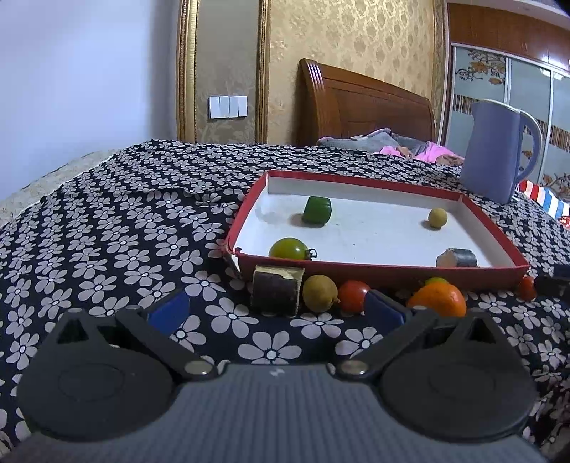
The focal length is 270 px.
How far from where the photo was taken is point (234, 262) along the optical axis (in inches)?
8.17

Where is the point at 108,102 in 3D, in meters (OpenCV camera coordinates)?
(-0.600, -0.445, 0.732)

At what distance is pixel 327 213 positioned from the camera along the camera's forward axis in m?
0.297

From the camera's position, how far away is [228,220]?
298 millimetres

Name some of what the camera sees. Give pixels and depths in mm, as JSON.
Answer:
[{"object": "green tomato", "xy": [289, 248], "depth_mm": 214}, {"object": "wooden headboard", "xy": [363, 107], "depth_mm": 1425}, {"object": "blue jug", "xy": [497, 150], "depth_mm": 421}, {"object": "dark block", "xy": [276, 290], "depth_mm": 179}, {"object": "red-rimmed white tray", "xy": [385, 276], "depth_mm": 196}, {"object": "small yellow fruit", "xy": [437, 217], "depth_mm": 300}]

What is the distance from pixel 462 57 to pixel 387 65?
207.4 centimetres

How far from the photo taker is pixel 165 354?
64 millimetres

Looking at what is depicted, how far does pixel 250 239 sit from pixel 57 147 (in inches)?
33.90

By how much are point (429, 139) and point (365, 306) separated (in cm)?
263.9

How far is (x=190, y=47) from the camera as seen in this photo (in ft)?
2.487

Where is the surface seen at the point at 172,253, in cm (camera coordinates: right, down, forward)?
(-10.2, 2.6, 24.8)

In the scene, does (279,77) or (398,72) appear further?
(398,72)

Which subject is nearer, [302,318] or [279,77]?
[302,318]

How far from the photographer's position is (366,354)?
2.53 inches

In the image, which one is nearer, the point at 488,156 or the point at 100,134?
the point at 488,156

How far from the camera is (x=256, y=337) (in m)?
0.159

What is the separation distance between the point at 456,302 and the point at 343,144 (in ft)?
3.884

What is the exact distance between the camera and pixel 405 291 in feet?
0.682
